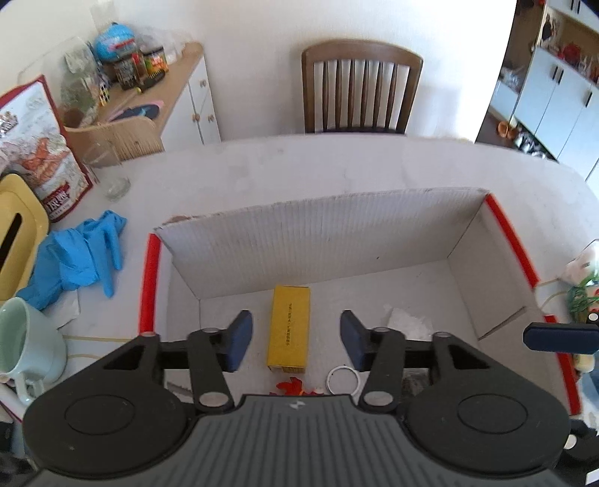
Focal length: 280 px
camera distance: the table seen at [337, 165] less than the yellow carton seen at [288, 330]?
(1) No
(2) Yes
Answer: (1) No
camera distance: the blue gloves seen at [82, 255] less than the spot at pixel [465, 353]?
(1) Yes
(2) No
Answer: (2) No
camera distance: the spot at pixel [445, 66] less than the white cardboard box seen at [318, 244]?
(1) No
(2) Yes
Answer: (1) No
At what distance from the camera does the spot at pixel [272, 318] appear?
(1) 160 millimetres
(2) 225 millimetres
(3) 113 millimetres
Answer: (2) 225 millimetres
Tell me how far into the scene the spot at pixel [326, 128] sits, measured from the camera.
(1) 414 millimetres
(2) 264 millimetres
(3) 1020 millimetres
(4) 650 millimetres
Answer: (3) 1020 millimetres
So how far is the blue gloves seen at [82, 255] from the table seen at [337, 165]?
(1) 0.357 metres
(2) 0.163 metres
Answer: (1) 0.357 metres
